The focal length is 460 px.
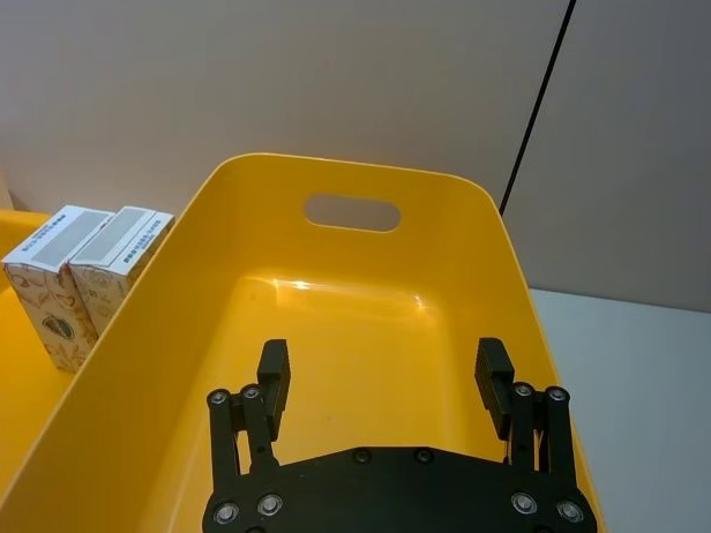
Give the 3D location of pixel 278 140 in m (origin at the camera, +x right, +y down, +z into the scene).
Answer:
(-0.063, -0.104, 0.373)

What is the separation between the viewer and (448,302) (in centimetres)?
38.2

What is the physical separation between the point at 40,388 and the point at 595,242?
444 millimetres

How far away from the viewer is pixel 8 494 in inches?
5.72

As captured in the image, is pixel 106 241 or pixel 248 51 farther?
pixel 248 51

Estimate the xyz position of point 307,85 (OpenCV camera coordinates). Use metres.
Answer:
(-0.036, -0.137, 0.342)

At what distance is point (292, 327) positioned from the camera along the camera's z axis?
0.371 m

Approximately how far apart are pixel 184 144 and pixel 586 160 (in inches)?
12.98

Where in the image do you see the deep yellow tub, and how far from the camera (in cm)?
(354, 309), 39.3 cm

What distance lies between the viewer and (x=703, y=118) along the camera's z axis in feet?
1.055

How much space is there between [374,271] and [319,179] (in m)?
0.097

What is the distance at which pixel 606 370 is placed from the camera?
0.362m

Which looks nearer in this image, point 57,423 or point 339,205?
point 57,423

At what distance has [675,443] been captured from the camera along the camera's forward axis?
31.7 cm

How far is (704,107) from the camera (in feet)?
1.041

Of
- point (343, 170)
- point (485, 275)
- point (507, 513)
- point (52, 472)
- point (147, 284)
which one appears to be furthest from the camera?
point (343, 170)

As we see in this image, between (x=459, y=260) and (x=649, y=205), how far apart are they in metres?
0.165

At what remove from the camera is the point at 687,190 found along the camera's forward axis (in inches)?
14.04
